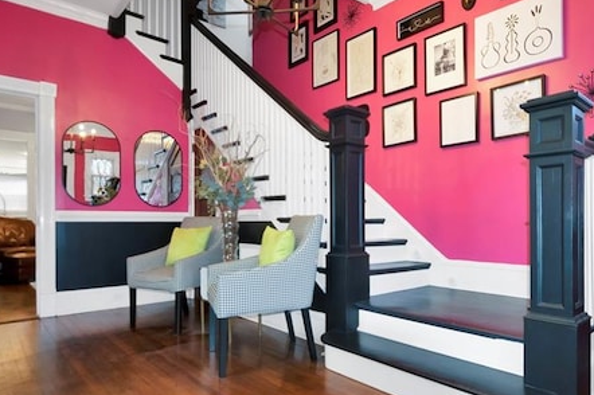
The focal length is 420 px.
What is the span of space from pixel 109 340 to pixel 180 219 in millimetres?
2003

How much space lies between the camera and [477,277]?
122 inches

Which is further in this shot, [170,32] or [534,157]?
[170,32]

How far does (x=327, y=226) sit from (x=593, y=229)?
1707mm

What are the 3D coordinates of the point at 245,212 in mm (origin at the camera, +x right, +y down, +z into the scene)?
(-452, 138, 3947)

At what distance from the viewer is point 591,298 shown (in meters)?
2.03

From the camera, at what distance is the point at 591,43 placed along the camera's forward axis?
2525mm

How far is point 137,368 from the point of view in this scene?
2.82 meters

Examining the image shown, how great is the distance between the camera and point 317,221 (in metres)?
2.87

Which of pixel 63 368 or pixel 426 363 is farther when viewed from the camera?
pixel 63 368

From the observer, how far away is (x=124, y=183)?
16.3ft

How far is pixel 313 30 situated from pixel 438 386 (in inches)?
160

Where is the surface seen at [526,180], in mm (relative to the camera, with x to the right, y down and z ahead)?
(1616, -118, 2815)

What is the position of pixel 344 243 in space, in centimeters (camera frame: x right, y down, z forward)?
(32, 31, 280)

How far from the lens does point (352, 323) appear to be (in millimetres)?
2754

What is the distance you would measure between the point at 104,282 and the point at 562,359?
14.4 feet

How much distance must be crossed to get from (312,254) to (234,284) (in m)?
0.54

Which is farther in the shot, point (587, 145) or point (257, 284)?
point (257, 284)

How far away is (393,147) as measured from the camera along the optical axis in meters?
3.91

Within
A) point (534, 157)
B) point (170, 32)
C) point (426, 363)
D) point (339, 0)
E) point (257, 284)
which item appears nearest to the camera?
point (534, 157)

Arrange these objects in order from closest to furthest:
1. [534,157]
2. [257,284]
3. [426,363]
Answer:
[534,157] < [426,363] < [257,284]

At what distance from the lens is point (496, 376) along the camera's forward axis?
1.91m

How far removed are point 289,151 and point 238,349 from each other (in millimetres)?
1552
